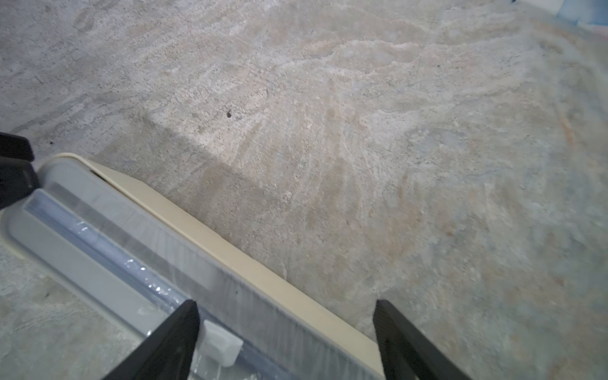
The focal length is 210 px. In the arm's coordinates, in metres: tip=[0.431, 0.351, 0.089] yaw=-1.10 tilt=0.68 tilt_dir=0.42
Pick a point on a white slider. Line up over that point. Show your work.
White slider: pixel (220, 342)
Going straight down, the gripper lands at: (289, 281)
Gap right in the picture ≈ -0.034 m
Gap up in the picture ≈ -0.016 m
Picture right, in the arm's axes = (cos(yaw), sin(yaw)) = (cos(-1.10), sin(-1.10)) = (0.454, -0.891)
Picture up, in the arm's axes = (-sin(yaw), cos(yaw)) = (0.891, 0.454)
Move = gap right × picture right + gap up × picture up = -0.034 × (0.454, -0.891) + (-0.016) × (0.891, 0.454) = (-0.030, 0.023) m
Goal = tip + move = (0.431, 0.351) + (-0.030, 0.023) = (0.401, 0.374) m
Length of the move = √((-0.030)² + 0.023²) = 0.038 m
Lined up before moving (within 0.02 m)? 0.038 ≥ 0.02, so no
